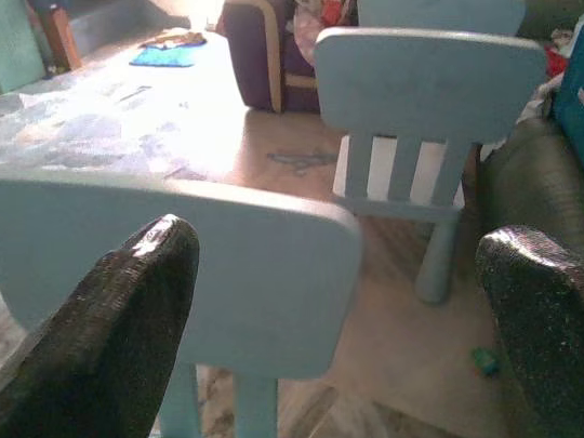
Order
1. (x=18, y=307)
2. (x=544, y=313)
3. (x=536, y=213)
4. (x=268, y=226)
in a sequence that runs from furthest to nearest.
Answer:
(x=536, y=213) > (x=18, y=307) > (x=268, y=226) > (x=544, y=313)

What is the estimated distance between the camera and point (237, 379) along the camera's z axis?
45.7 centimetres

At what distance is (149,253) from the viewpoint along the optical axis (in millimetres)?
79

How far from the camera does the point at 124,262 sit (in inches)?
2.92

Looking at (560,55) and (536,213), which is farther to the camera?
(560,55)

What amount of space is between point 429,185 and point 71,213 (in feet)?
2.384

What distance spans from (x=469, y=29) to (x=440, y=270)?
1.838 ft

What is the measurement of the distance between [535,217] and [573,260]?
74.3cm

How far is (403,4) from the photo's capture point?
1012mm

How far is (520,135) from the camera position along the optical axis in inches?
35.87

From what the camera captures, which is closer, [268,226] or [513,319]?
[513,319]

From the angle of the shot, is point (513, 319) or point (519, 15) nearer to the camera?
point (513, 319)

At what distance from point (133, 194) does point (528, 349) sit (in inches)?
13.32

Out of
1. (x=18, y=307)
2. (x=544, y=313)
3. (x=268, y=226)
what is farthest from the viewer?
(x=18, y=307)

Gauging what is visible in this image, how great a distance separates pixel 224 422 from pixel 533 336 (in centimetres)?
89.5

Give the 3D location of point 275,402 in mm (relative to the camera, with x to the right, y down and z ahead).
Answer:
(-17, 195, 467)

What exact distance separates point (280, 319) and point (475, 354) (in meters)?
0.719

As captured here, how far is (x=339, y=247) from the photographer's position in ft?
1.149

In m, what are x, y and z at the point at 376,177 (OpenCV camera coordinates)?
(0.183, -0.087, 0.939)

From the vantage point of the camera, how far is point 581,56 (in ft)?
2.638

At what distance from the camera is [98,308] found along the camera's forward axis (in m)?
0.064

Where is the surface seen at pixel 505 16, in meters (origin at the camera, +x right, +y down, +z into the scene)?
(0.475, -0.449, 0.962)

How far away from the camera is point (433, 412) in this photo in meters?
0.868
